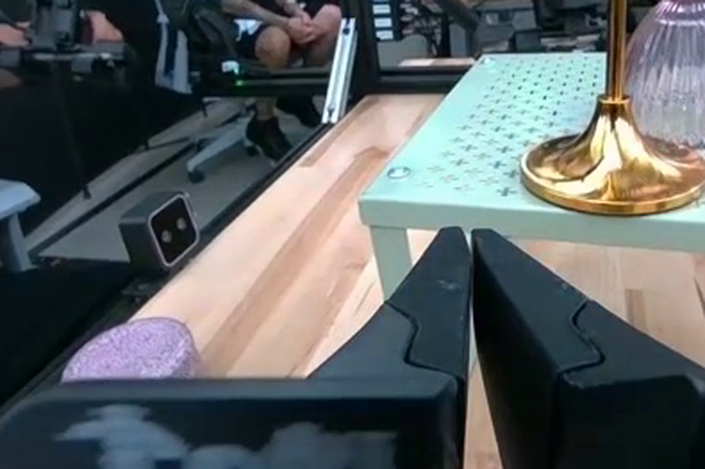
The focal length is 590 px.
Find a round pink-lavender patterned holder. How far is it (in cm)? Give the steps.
Position in the image: (147, 350)
Endpoints: (78, 350), (194, 347)
Size in the image = √((194 − 78)² + (350 − 347)²) = 116 px
True size ≈ 6.0 cm
Distance = focal length × true size / size in the image = 590 × 6.0 / 116 = 30.5 cm
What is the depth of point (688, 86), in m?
0.234
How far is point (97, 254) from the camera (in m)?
2.164
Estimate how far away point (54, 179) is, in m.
2.461
